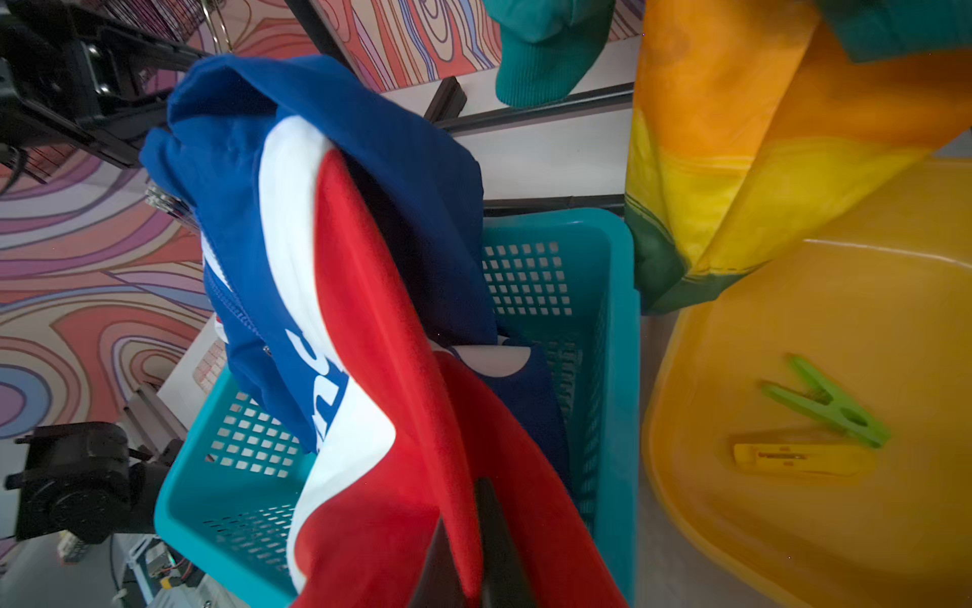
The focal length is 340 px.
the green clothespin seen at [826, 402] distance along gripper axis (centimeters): 10.5
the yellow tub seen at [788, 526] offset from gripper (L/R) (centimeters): right by 18.4
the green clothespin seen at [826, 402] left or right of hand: right
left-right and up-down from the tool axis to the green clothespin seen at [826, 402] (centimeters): right by 22.3, down by 5.9
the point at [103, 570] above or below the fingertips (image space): below
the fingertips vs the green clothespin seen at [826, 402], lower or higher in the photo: lower
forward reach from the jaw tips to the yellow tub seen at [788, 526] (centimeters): 6.1
